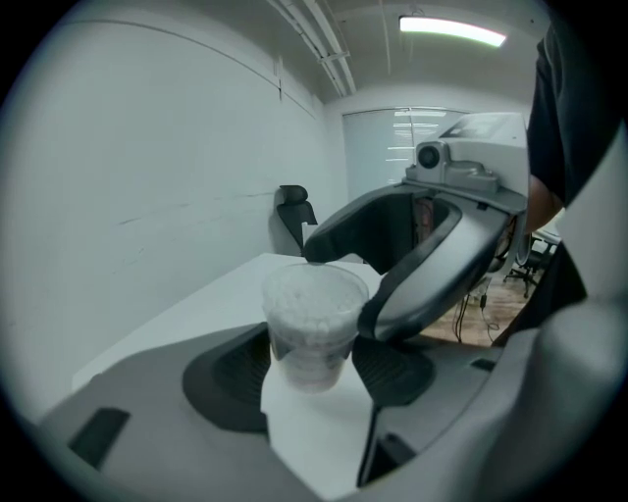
Give me the range from the camera to the spot at pixel (235, 264). Give it in m. Roughly is fine.

0.9

distance from camera to the spot at pixel (296, 196)? Give it in m. Roughly is fine.

1.2

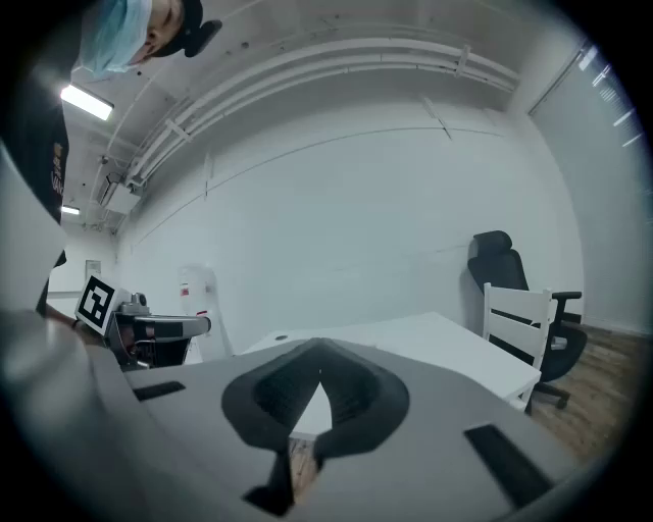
Give me the range from the camera to the spot at pixel (193, 184). Give it in m. Roughly is fine.

1.4

distance from camera to the spot at pixel (457, 214)? Give it in m. Roughly is fine.

0.9

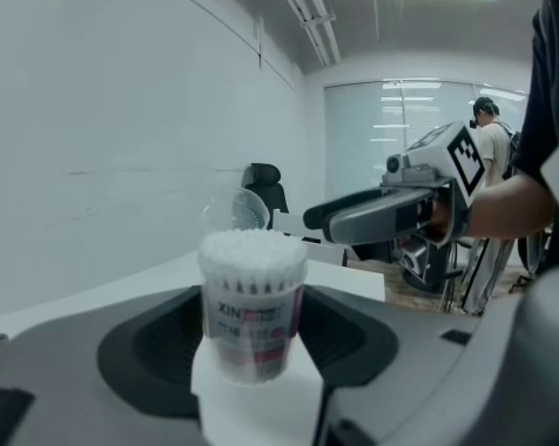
Give me the range from the camera to the spot at pixel (322, 143). Give it in m. Roughly is fine.

2.5

distance from camera to the spot at pixel (260, 116)? Give it in m. Roughly is fine.

1.3

